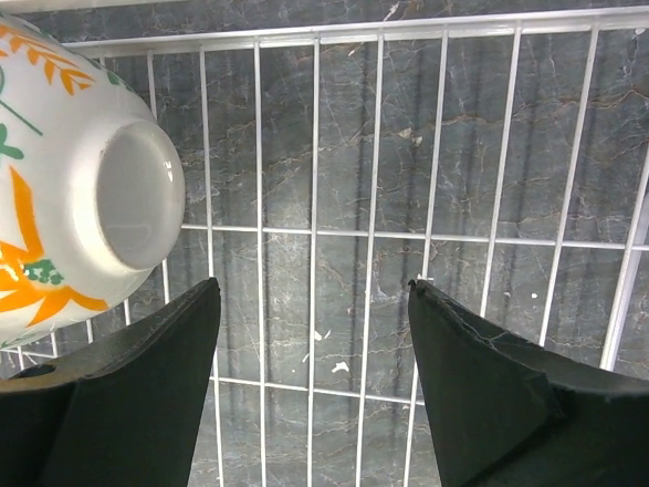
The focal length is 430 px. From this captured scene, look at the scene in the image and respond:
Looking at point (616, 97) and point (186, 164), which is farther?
point (186, 164)

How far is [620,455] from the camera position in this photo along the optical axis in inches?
2.04

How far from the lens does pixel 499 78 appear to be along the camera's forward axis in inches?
8.31

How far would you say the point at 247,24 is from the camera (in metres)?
0.228

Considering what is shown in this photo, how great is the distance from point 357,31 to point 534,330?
183 mm

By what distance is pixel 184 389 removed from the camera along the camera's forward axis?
10.8 cm

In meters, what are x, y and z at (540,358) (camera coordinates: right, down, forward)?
(0.042, 0.022, 0.083)

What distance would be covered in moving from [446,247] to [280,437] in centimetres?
16.9

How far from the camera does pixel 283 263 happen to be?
25.8cm

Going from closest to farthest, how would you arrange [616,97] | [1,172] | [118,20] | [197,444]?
[1,172] < [616,97] < [118,20] < [197,444]

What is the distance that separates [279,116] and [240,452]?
0.744 feet

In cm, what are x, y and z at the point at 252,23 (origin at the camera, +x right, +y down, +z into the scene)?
(-3.8, -11.6, 22.7)

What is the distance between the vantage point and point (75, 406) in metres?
0.059

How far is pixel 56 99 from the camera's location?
0.125 m

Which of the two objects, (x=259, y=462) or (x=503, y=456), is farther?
(x=259, y=462)

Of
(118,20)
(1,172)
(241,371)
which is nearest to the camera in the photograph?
(1,172)

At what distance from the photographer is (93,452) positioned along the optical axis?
65 mm

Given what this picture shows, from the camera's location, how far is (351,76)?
0.736ft

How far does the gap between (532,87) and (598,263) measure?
3.77 inches

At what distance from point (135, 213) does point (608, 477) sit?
14.0 cm

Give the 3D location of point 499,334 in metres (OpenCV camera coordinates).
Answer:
(0.039, 0.021, 0.097)

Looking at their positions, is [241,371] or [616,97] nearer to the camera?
[616,97]

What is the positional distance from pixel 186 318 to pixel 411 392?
18.9cm
